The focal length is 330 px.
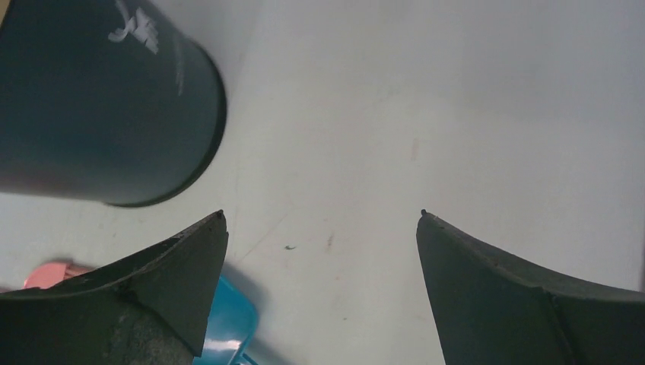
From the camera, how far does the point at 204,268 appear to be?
11.8cm

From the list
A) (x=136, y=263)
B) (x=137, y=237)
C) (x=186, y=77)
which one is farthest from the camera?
(x=137, y=237)

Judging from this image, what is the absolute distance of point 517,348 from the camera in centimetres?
7.2

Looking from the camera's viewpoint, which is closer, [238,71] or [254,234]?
[254,234]

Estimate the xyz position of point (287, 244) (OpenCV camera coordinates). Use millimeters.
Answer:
(-43, 70, 373)

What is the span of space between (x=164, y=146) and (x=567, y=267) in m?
0.424

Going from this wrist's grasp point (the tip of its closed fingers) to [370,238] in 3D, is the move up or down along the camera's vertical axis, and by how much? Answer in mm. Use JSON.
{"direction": "down", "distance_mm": 45}

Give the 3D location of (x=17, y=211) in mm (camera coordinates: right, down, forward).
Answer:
(-395, 37, 418)

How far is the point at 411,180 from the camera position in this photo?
0.366 meters

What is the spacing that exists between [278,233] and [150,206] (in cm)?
16.3

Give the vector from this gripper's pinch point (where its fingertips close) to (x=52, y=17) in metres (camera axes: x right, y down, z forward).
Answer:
(-0.154, -0.111, 0.036)

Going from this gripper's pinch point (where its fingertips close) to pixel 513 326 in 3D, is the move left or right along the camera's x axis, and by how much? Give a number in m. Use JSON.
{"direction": "right", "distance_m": 0.044}

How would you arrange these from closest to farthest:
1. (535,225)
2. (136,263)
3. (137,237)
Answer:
(136,263), (535,225), (137,237)

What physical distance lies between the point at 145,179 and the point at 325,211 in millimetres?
187

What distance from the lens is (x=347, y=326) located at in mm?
355

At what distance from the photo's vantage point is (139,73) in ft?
0.835

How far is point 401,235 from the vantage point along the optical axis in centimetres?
36.0

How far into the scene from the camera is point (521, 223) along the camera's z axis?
0.347 m

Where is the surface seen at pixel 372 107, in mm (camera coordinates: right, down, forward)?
(55, -87, 381)

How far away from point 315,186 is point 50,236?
342 mm

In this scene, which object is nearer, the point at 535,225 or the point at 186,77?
the point at 186,77

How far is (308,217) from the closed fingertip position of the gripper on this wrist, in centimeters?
22.7

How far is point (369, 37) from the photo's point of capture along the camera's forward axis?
391 mm

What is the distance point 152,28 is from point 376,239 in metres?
0.290

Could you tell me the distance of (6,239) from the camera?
0.415 metres

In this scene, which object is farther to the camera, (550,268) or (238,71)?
(238,71)

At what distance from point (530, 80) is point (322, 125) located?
238 mm
